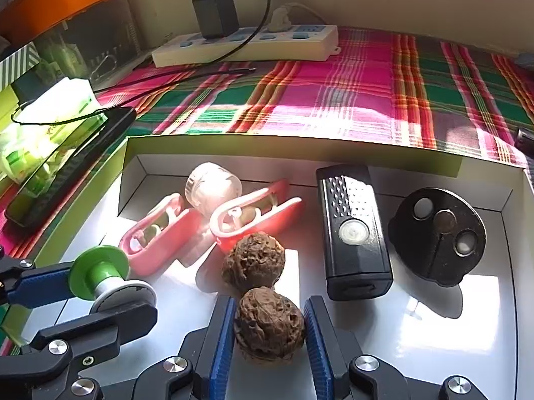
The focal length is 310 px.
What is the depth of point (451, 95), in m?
0.23
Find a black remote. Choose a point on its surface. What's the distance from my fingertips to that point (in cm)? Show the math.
Where the fingertips would meet: pixel (268, 312), depth ~ 12.9 cm
Black remote: pixel (357, 256), depth ~ 12.0 cm
Forward = object depth - fingertip depth = 12.0 - 12.9 = -0.9 cm
Right of the fingertips ~ 3.5 cm
Down from the fingertips ~ -2.5 cm
Straight-line distance = sqrt(forward**2 + right**2 + down**2) = sqrt((-0.9)**2 + 3.5**2 + (-2.5)**2) = 4.4 cm
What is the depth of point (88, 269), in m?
0.12
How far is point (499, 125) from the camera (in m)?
0.20
